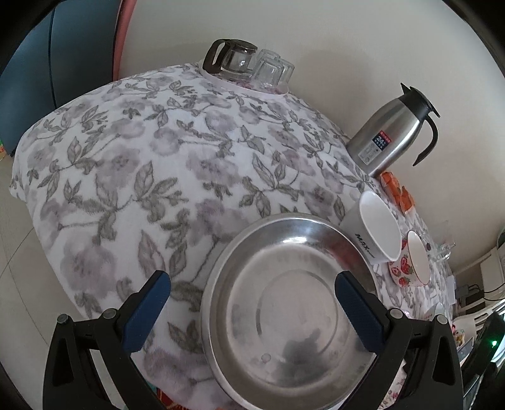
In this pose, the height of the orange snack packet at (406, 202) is 42 mm.
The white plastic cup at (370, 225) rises 63 mm from the work surface.
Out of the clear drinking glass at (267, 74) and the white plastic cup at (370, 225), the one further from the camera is the clear drinking glass.
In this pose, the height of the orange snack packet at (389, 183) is 40 mm.
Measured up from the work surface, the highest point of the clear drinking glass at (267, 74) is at 91 mm.
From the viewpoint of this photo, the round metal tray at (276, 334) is 177 mm away.
